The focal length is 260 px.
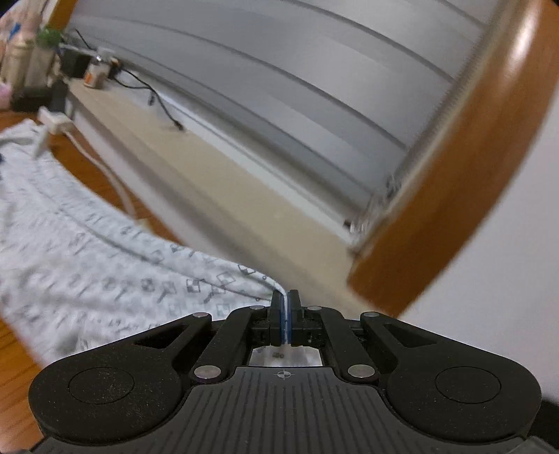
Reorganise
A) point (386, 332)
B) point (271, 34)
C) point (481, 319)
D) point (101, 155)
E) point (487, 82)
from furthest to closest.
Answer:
point (101, 155), point (271, 34), point (481, 319), point (487, 82), point (386, 332)

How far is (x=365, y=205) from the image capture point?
1.093 ft

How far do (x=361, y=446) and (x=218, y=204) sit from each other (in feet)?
0.911

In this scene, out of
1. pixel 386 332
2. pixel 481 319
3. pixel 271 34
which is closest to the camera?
pixel 386 332

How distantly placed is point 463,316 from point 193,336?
298 mm

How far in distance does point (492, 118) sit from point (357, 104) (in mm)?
178

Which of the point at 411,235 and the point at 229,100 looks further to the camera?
the point at 229,100

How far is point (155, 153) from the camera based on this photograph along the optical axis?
304 mm

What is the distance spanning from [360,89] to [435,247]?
22.2cm

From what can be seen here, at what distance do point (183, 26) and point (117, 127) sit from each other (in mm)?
248

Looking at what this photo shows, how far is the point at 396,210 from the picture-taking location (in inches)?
10.46

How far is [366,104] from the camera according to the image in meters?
0.303

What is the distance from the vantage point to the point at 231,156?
406 millimetres

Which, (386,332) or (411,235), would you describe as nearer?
(386,332)

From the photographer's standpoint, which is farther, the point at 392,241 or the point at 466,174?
the point at 392,241

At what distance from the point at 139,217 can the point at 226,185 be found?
0.151 meters

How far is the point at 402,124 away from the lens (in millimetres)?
293

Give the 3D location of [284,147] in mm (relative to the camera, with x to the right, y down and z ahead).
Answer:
(-4, -123, 357)

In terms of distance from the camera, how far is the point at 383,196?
294mm

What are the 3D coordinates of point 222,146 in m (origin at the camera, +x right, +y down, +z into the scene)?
(-0.108, -0.145, 0.406)

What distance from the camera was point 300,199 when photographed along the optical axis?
38.8 cm

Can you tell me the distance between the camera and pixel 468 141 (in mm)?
196

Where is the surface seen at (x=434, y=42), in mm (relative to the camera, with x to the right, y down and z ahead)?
(199, -259, 240)
